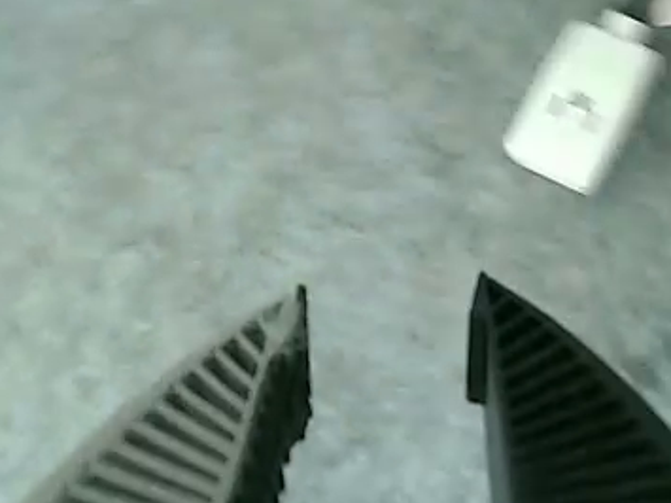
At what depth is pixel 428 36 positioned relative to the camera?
29.7 centimetres

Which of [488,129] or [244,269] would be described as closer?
[488,129]

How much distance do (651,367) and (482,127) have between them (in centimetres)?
9.6

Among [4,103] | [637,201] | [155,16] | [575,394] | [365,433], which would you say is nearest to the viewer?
[575,394]

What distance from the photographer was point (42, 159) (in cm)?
36.5

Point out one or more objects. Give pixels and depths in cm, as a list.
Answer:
- socket (579, 106): 26.4 cm

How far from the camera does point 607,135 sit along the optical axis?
25.9cm

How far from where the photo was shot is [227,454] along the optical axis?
95mm

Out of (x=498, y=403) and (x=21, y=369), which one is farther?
(x=21, y=369)

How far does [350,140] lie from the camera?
310 mm

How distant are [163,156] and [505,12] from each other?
0.477 ft

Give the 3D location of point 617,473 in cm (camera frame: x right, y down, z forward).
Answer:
(2.9, 2.3, 9.0)

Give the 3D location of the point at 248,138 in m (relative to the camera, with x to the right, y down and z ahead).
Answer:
(-0.033, -0.043, 0.326)

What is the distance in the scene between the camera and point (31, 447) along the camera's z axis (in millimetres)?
368

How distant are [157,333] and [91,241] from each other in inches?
1.90

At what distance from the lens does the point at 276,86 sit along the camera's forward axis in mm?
321

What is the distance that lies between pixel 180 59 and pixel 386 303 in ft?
0.419

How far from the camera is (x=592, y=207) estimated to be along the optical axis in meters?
0.276
